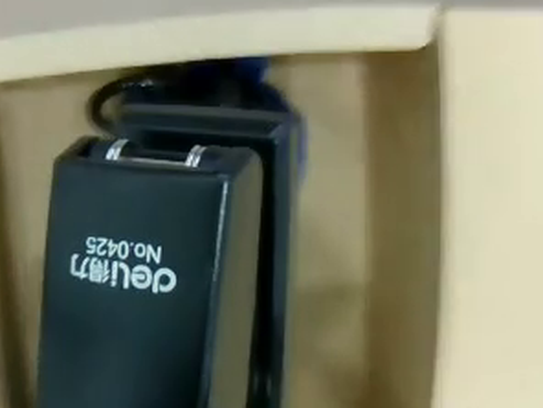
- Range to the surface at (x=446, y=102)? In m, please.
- The camera sees the surface at (x=446, y=102) at a depth of 0.242 meters.
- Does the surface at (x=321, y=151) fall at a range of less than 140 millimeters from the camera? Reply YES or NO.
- NO.
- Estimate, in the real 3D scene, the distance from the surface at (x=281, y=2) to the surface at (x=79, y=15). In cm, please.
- The direct distance between the surface at (x=281, y=2) and the surface at (x=79, y=15) works out to 9.5 centimeters.
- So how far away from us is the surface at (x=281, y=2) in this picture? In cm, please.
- Along the camera's viewing axis, the surface at (x=281, y=2) is 30.6 centimeters out.
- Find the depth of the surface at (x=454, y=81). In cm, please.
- Relative to the camera, the surface at (x=454, y=81) sits at a depth of 24.0 centimeters.
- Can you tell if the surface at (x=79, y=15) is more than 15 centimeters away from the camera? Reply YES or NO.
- YES.
